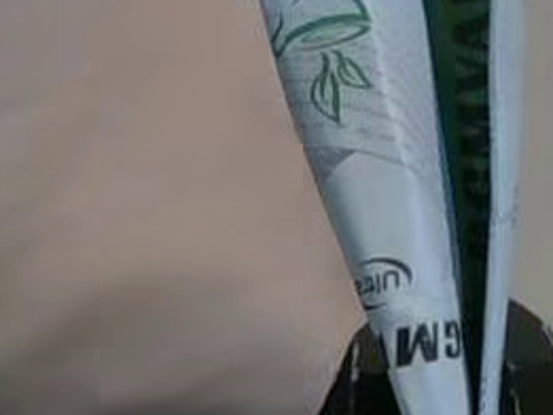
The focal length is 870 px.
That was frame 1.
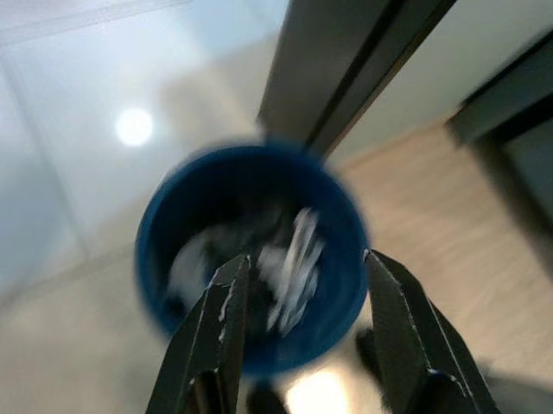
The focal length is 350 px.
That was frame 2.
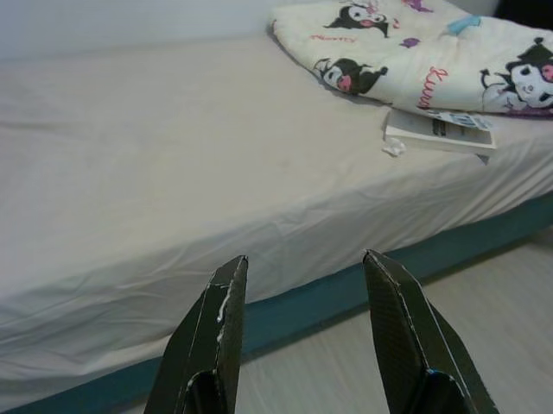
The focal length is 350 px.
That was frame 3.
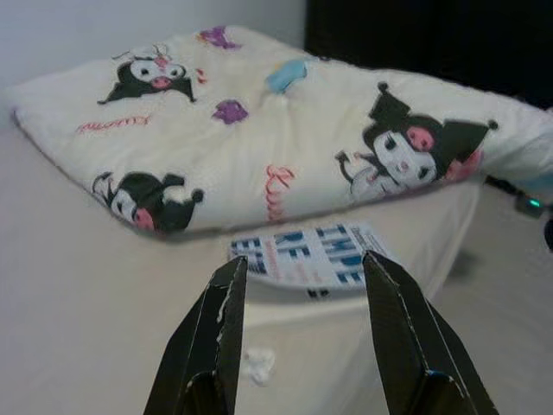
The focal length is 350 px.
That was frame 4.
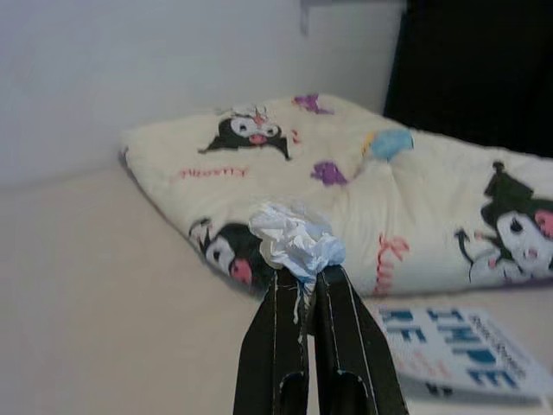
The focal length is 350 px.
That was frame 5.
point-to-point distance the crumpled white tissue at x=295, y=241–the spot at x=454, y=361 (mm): 344
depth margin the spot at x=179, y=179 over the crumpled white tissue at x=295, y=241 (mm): 562
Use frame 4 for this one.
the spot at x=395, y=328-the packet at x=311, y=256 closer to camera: spot at x=395, y=328
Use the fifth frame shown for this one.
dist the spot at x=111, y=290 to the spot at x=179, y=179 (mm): 247
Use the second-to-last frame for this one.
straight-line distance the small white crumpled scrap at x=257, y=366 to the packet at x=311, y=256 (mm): 145
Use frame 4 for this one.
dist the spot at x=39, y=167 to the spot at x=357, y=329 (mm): 615
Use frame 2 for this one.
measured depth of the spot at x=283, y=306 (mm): 504
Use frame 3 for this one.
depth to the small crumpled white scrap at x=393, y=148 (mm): 659
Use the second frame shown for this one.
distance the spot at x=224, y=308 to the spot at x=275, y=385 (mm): 600
